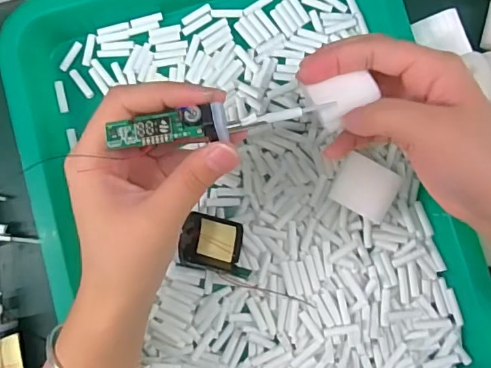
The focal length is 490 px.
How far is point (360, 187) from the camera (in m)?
0.30
